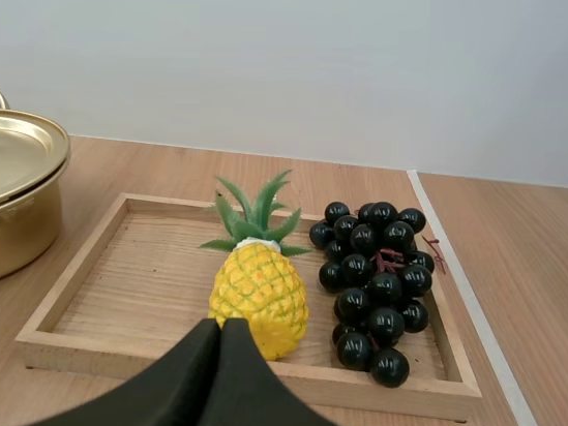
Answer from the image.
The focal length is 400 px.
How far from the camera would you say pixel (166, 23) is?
~40.5 centimetres
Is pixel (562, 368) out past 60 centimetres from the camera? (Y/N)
N
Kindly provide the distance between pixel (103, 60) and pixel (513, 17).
~41.3 centimetres
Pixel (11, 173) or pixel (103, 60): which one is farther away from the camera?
pixel (103, 60)
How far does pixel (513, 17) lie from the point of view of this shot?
~39.3 centimetres
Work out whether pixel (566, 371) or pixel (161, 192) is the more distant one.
pixel (161, 192)
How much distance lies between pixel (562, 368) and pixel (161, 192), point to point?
~35.3 centimetres
